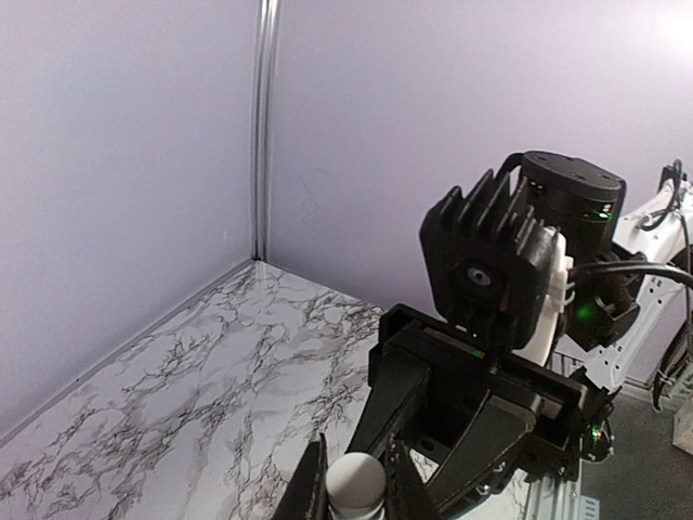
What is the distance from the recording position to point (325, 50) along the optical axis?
2.110 feet

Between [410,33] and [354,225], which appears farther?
[354,225]

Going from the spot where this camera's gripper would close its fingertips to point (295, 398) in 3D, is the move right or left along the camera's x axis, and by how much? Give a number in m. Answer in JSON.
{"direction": "left", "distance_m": 0.093}

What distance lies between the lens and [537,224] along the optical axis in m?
0.082

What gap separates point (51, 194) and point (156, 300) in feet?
1.034

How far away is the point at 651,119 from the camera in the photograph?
0.433 meters

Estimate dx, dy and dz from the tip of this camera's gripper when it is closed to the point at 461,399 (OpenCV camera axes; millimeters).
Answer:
(43, 1, 46)

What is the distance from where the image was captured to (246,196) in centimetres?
82.9

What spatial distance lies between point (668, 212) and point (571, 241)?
0.810 feet

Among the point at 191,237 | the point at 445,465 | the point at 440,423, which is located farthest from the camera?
the point at 191,237

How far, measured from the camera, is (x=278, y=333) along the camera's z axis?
2.213ft

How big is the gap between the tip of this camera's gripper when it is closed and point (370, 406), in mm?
41

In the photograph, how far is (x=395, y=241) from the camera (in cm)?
76.1

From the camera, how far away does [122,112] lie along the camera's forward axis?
0.466 m

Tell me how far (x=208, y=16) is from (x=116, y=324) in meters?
0.595

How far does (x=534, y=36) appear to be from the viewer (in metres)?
0.470

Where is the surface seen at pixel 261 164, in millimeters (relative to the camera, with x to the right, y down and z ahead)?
(-212, -239, 809)

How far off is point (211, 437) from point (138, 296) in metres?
0.317

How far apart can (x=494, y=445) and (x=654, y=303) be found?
40.6cm

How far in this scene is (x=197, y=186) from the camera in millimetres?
677

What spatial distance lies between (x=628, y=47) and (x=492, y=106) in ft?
0.894

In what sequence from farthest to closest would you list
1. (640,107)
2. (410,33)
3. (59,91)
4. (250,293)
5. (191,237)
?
(250,293) > (191,237) > (410,33) > (640,107) > (59,91)

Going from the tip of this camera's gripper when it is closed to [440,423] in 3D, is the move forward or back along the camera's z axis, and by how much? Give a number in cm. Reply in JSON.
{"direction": "forward", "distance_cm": 5.4}

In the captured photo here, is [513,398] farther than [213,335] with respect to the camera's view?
No

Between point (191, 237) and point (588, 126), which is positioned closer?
point (588, 126)

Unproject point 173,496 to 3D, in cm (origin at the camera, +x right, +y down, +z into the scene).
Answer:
(-23.4, 29.9, 37.3)

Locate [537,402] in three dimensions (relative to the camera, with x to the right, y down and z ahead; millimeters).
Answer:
(71, 52, 122)
